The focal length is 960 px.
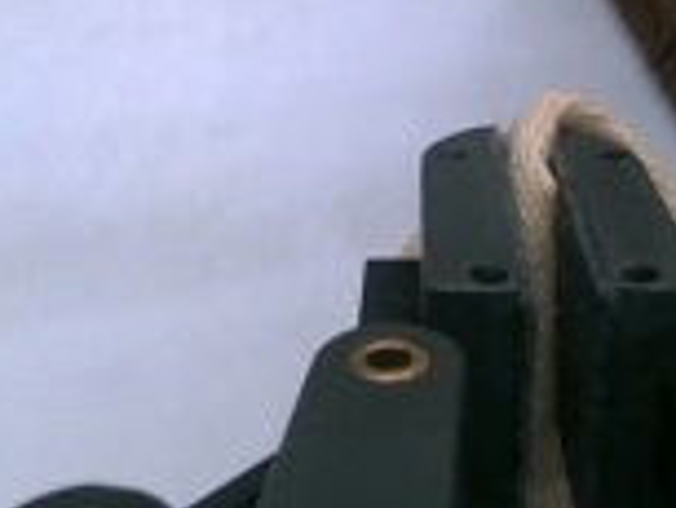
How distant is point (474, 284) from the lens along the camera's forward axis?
8.1 cm

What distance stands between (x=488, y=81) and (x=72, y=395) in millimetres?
123

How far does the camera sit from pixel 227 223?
218mm

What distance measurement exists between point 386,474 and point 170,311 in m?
0.150

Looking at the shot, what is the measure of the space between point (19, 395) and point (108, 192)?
0.165 feet

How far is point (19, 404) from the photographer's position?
19.7 centimetres

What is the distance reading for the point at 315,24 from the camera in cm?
25.2

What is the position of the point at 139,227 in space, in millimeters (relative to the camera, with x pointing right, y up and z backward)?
(-44, 6, -218)

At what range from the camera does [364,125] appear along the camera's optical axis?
0.233 meters

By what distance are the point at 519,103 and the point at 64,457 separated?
131 mm

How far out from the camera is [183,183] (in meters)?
0.225

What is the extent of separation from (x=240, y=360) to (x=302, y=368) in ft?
0.042

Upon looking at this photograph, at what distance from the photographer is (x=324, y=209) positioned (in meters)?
0.220

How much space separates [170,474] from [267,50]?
0.112m

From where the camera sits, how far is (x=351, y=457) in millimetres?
64

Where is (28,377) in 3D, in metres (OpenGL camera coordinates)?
(-0.061, -0.024, -0.199)

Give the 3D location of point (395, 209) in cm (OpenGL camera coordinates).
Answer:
(1.4, 1.0, -22.0)

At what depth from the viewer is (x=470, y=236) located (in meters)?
0.088
